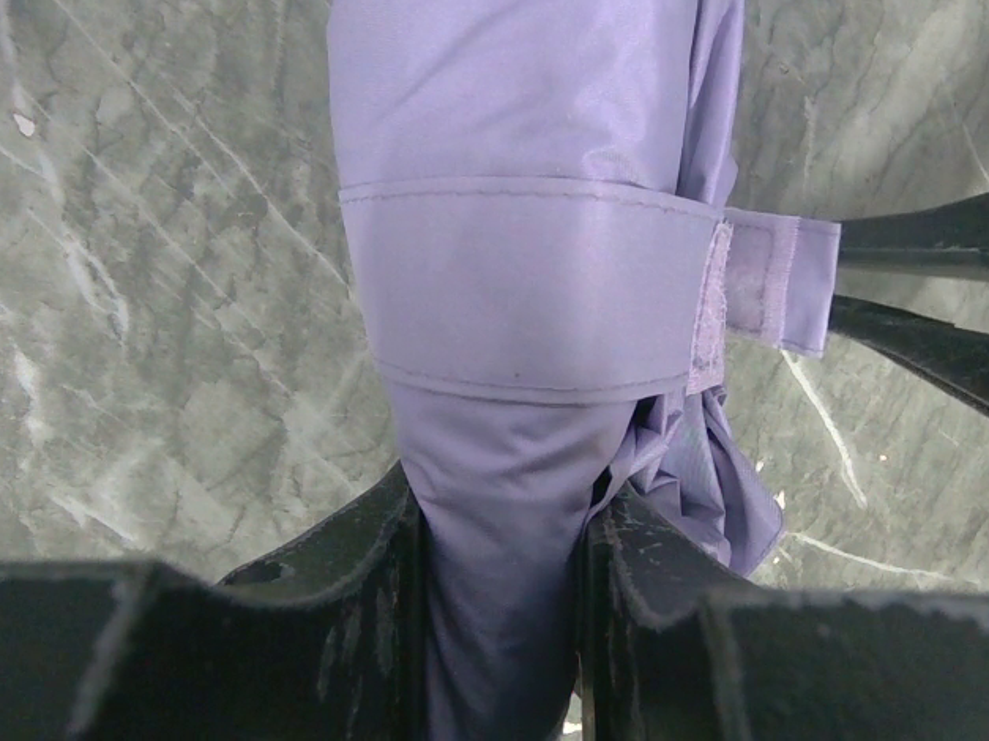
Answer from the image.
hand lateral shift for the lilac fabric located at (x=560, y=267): Right 8 mm.
